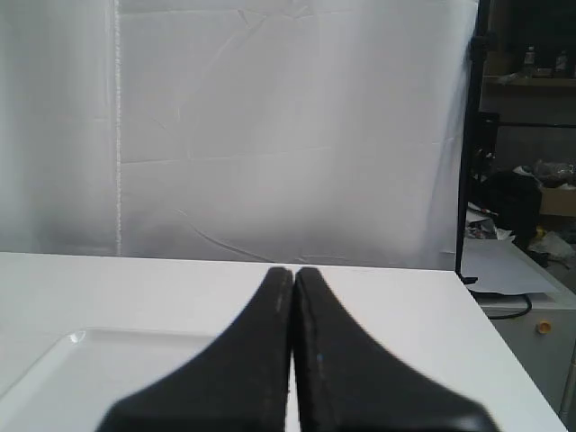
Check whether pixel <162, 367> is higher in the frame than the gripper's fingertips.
no
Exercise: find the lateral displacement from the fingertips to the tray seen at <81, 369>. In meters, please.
0.214 left
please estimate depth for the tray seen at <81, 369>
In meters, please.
0.470
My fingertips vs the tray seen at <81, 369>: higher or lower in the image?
higher
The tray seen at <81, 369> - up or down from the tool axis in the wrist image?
down
